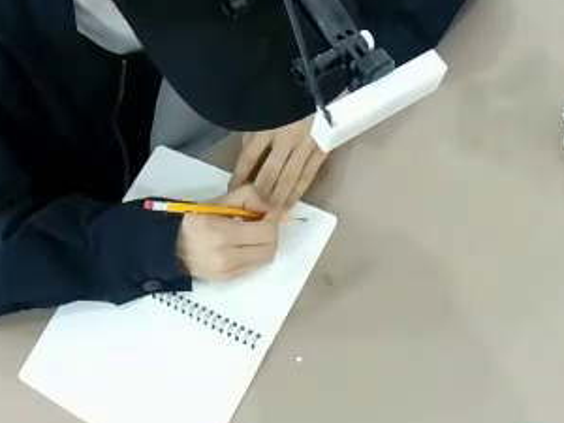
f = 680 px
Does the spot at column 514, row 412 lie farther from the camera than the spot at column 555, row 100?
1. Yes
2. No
2

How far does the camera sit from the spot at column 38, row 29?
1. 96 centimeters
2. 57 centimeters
2

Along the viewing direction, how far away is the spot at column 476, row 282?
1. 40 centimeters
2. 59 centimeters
2

